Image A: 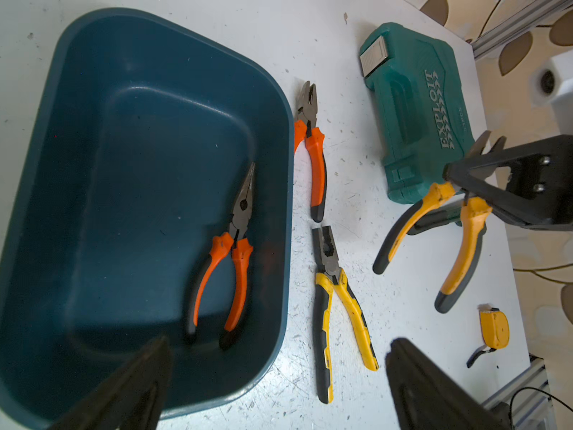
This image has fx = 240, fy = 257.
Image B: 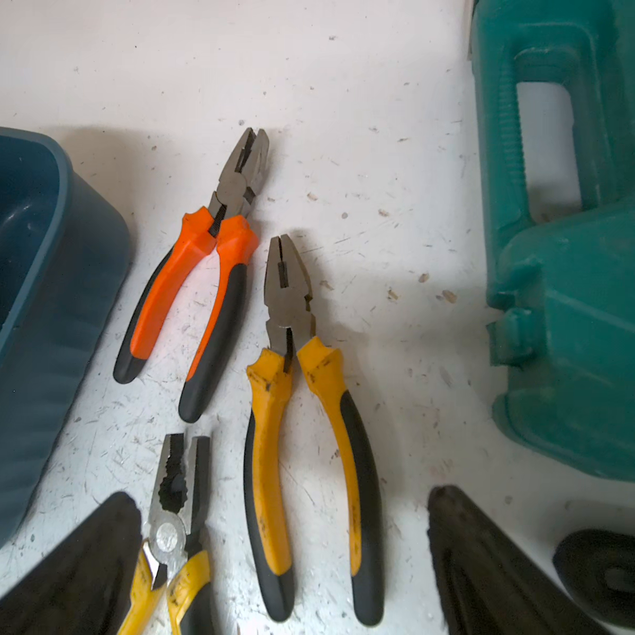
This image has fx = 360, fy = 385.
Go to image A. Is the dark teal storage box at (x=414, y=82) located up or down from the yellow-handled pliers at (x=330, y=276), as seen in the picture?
up
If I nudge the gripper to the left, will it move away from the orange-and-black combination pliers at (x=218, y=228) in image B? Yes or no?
no
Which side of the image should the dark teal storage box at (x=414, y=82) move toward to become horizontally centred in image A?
left
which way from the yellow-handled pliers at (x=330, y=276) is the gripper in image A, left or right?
left
